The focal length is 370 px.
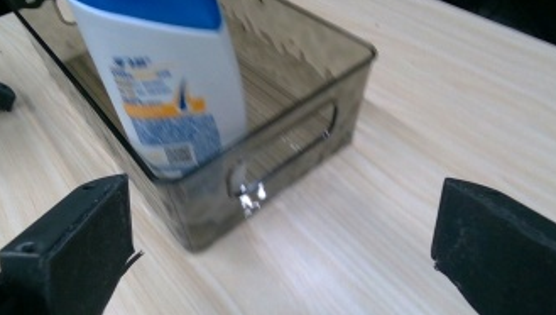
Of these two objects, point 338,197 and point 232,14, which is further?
point 232,14

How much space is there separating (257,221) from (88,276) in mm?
175

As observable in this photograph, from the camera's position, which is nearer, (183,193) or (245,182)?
(183,193)

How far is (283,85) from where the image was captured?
31.8 centimetres

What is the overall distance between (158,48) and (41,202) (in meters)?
0.179

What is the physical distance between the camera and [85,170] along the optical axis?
263mm

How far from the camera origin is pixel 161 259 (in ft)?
0.725

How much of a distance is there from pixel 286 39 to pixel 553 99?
0.222 metres

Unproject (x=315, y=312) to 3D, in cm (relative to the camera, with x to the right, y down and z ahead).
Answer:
(2.0, 8.6, 20.4)

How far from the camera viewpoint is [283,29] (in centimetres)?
28.6

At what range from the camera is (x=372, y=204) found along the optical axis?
25.0 centimetres

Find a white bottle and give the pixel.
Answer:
(163, 90)

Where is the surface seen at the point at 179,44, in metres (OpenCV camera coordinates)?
(-0.038, -0.043, 0.140)

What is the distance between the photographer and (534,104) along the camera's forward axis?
1.029 feet

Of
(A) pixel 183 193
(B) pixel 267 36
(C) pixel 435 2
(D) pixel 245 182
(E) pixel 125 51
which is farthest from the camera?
(C) pixel 435 2

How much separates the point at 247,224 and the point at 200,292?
5.2 centimetres

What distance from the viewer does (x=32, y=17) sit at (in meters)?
0.307

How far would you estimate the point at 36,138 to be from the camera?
0.283 metres
